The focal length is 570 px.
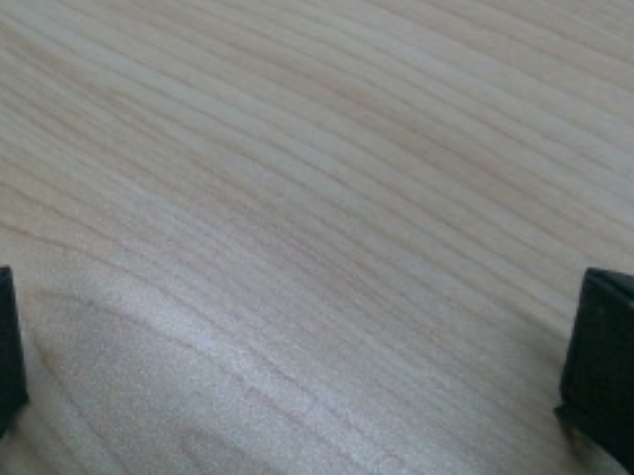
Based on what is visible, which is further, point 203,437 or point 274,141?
point 274,141

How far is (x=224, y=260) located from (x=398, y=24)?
0.075 meters

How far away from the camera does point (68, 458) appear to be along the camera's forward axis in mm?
85

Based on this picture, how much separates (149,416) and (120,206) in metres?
0.042

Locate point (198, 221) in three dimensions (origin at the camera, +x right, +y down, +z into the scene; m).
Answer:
(-0.023, -0.003, 0.108)

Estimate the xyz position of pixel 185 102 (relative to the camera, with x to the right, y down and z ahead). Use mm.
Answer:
(-29, -30, 122)

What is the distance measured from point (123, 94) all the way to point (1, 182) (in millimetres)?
32

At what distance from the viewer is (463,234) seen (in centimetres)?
11.4

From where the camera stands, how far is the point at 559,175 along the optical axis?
4.84 inches

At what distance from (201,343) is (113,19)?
8.4cm

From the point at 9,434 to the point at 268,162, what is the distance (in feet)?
0.228

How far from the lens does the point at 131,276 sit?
10.1 cm

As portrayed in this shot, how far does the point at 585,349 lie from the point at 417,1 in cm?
9.7

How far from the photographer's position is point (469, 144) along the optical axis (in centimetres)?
12.4

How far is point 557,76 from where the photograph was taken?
0.136 meters

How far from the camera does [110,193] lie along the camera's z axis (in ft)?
0.358

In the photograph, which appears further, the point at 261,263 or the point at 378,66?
the point at 378,66

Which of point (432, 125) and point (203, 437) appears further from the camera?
point (432, 125)

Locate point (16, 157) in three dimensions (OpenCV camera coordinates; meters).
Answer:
(-0.062, -0.017, 0.110)

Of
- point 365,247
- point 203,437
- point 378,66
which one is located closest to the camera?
point 203,437

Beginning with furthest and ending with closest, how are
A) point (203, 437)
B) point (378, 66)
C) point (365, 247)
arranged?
point (378, 66)
point (365, 247)
point (203, 437)

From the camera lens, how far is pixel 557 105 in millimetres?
132

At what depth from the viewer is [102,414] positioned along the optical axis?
8.9 cm
